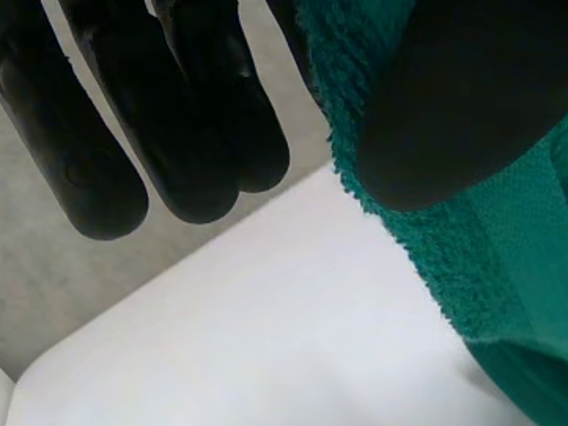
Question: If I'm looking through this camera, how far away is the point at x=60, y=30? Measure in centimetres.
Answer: 62.9 centimetres

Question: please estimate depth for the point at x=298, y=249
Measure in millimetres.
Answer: 597 millimetres

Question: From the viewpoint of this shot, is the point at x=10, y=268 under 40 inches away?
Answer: Yes

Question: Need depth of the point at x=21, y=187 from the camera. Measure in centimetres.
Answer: 65.9 centimetres

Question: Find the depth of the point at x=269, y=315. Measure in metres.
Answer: 0.522 metres

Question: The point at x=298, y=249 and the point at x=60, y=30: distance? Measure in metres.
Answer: 0.330 metres

